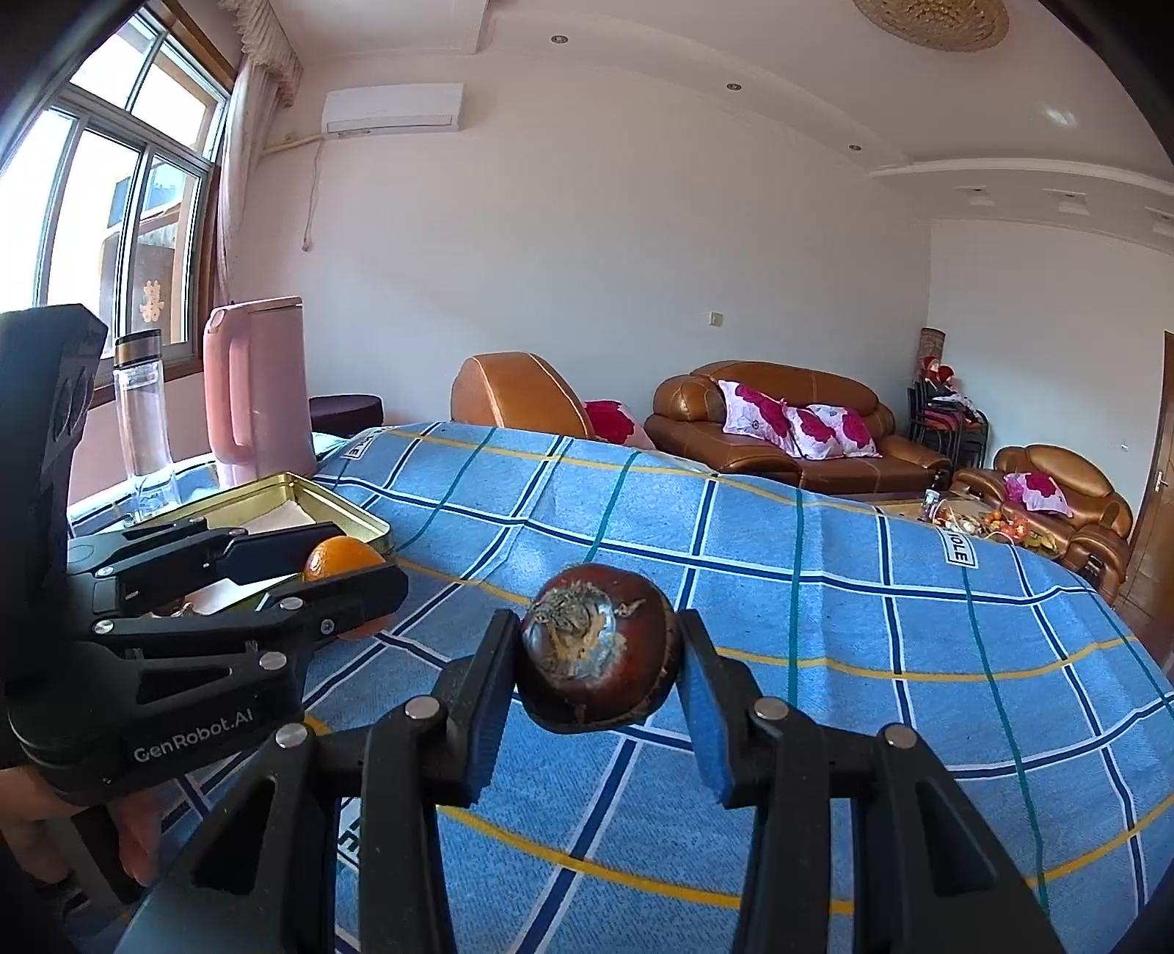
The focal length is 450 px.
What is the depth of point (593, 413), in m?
2.001
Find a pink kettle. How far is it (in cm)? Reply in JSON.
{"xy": [254, 352], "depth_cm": 35.5}
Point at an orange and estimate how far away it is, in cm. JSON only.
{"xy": [340, 555], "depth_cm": 14.7}
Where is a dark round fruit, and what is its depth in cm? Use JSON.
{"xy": [601, 641], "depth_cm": 9.9}
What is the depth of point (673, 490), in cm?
36.4
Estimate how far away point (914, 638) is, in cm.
24.1
